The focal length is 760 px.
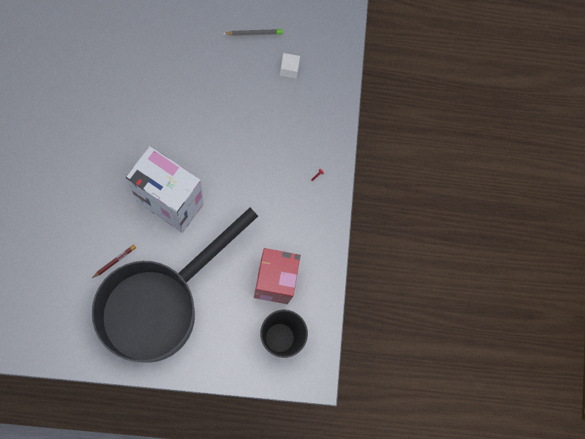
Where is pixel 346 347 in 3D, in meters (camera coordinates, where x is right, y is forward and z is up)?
(0.162, 2.282, -0.388)

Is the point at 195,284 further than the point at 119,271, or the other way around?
the point at 195,284

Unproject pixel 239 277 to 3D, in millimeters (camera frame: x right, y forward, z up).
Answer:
(-97, 1389, -107)

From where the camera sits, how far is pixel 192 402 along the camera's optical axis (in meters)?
2.21

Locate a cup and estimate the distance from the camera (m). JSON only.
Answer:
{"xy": [284, 334], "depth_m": 1.369}

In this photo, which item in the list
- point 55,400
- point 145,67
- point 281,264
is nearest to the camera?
point 281,264

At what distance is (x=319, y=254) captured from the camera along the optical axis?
55.56 inches

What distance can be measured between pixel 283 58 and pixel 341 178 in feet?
0.85

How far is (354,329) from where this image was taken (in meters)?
2.30

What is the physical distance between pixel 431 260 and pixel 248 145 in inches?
42.88

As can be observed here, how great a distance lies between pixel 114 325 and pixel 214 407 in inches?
37.06

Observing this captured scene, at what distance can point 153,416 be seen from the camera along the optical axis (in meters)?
2.19

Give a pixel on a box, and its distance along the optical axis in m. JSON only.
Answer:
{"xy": [166, 189], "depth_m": 1.241}

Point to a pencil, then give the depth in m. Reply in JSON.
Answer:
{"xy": [254, 32], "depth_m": 1.489}

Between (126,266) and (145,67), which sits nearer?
(126,266)

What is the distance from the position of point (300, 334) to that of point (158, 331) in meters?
0.26

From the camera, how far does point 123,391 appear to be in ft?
7.21

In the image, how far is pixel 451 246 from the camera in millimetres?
2381

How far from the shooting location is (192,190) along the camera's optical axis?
1.24m

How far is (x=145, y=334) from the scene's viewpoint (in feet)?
4.42
